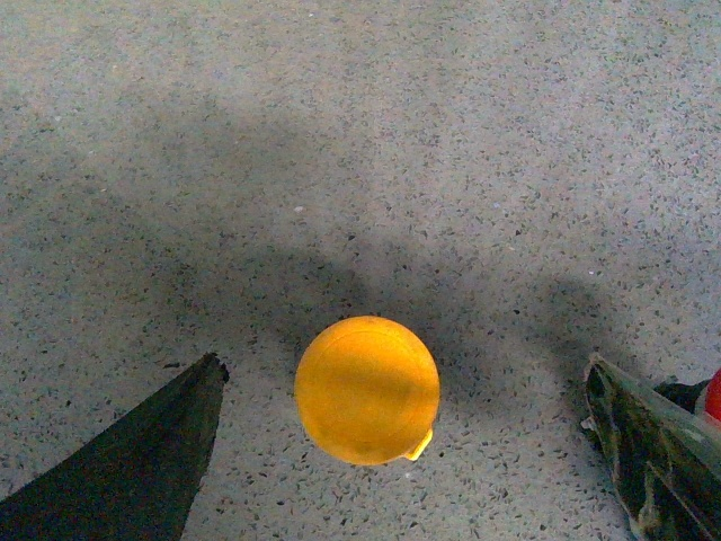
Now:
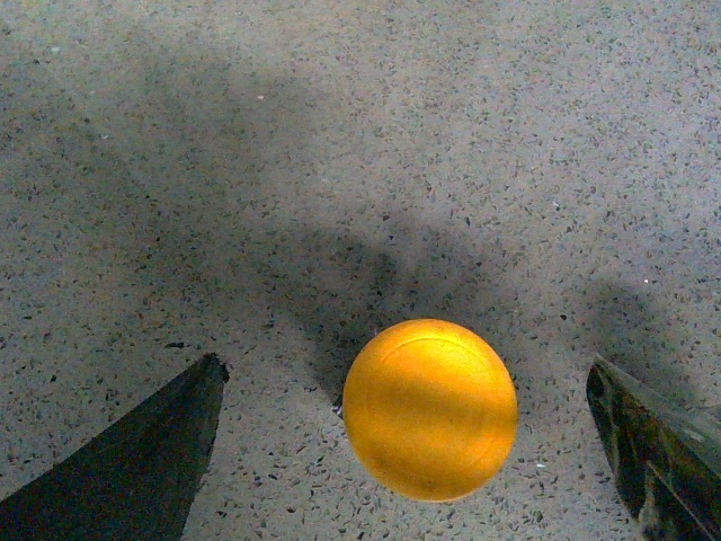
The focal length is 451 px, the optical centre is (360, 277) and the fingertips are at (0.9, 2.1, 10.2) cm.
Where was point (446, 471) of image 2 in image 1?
[379, 436]
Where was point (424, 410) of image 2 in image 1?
[358, 389]
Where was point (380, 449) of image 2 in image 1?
[321, 427]
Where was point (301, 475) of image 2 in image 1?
[287, 471]
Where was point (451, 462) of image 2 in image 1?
[382, 428]
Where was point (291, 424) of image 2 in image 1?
[276, 426]
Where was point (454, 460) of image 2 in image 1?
[385, 426]
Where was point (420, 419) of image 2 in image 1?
[355, 397]
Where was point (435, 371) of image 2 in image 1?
[367, 357]
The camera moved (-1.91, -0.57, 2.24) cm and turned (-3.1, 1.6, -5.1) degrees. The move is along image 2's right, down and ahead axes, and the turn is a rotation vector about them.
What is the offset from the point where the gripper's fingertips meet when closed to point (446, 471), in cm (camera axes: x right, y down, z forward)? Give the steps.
Same point in image 1: (379, 436)
Lens distortion: small
Without the rotation = (379, 436) rotated by (3.1, -1.6, 5.1) degrees = (353, 410)
Disparity in x = 353 - 446 = -93 px
Pixels from centre = 353 - 360 = -7 px
Depth = (focal length * move right - pixels from centre * move ahead) / disparity = (451 * (-1.91) - (-7) * 2.24) / (-93) = (-861.41 - (-15.68)) / (-93) = -845.73 / (-93) = 9.1 cm
Right of the camera = (x - centre x) * depth / focal length = (446 - 360) * 9.1 / 451 = 1.7 cm
Down from the camera = (y - centre y) * depth / focal length = (471 - 277) * 9.1 / 451 = 3.9 cm
Offset = (right, down, depth) - fingertips = (1.7, 3.9, 9.1) - (0.9, 2.1, 10.2) = (0.8, 1.8, -1.1) cm
Between the fingers? maybe
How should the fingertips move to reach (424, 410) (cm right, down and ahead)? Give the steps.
Same point in image 1: (358, 389)
Lens distortion: small
Without the rotation = (358, 389) rotated by (3.1, -1.6, 5.1) degrees = (337, 362)
Disparity in x = 337 - 424 = -87 px
Pixels from centre = 337 - 360 = -23 px
Depth = (focal length * move right - pixels from centre * move ahead) / disparity = (451 * (-1.91) - (-23) * 2.24) / (-87) = (-861.41 - (-51.52)) / (-87) = -809.89 / (-87) = 9.3 cm
Right of the camera = (x - centre x) * depth / focal length = (424 - 360) * 9.3 / 451 = 1.3 cm
Down from the camera = (y - centre y) * depth / focal length = (410 - 277) * 9.3 / 451 = 2.7 cm
Offset = (right, down, depth) - fingertips = (1.3, 2.7, 9.3) - (0.9, 2.1, 10.2) = (0.4, 0.6, -0.9) cm
Between the fingers? yes
